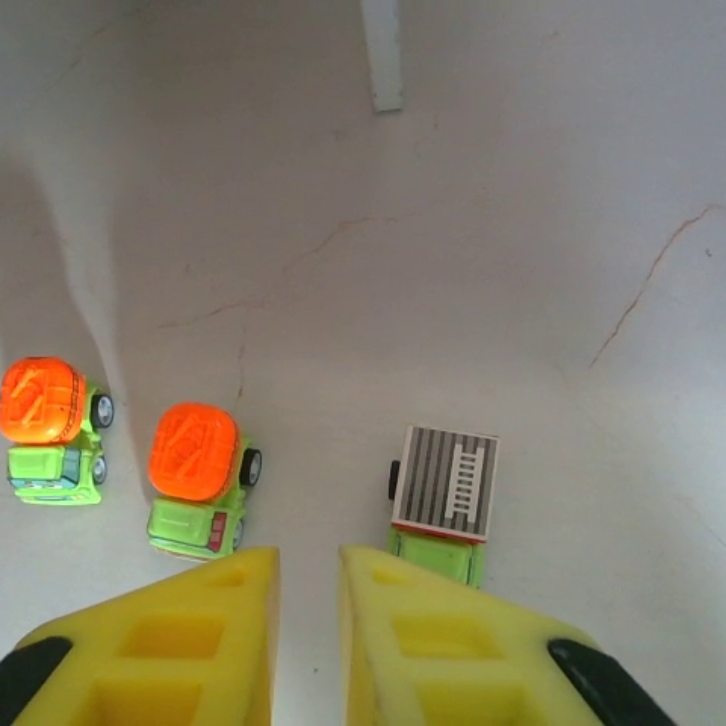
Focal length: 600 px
<question>How far in front of the tool tip does the orange-topped car at pixel (204, 465) sit along the tool axis, ignoring sideways offset?</question>
<answer>~3.0 inches</answer>
<question>In this image, how far are the gripper's fingertips from the white shelf leg at pixel (386, 76)?</question>
<answer>~7.6 inches</answer>
<question>Which way must you shift to be aligned with the orange-topped car at pixel (204, 465): left or right?</question>
<answer>left</answer>
